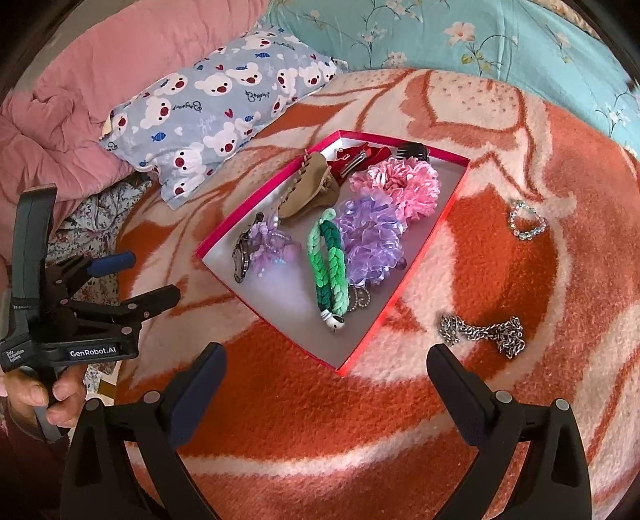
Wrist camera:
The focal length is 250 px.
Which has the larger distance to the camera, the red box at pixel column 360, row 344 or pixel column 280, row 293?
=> I'd go with pixel column 280, row 293.
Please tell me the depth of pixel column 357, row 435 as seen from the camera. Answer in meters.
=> Its depth is about 0.154 m.
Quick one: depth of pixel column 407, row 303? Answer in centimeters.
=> That's 20.2 cm.
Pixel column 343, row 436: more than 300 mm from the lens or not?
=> no
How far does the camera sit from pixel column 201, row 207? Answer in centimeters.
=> Its depth is about 36.1 cm.
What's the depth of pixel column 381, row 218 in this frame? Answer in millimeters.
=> Depth: 187 mm.
